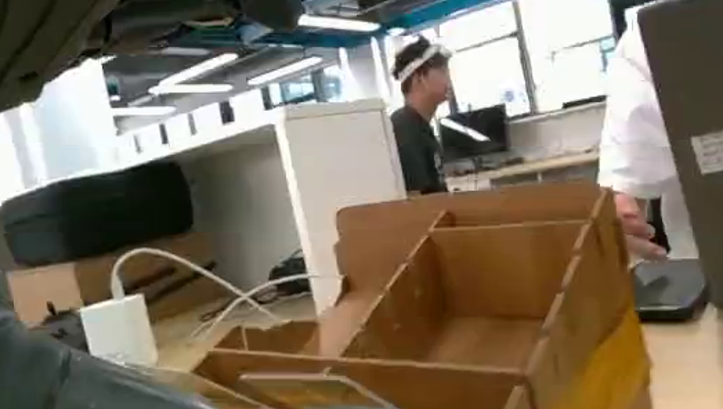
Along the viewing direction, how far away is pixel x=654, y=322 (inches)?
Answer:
17.5 inches
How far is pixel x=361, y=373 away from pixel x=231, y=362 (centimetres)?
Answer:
10.4 centimetres
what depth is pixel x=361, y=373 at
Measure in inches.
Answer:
10.6 inches
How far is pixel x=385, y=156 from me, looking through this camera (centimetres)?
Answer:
81.0 centimetres
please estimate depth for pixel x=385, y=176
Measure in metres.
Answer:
0.803 metres
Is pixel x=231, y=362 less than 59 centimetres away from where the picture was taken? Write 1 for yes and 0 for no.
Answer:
1
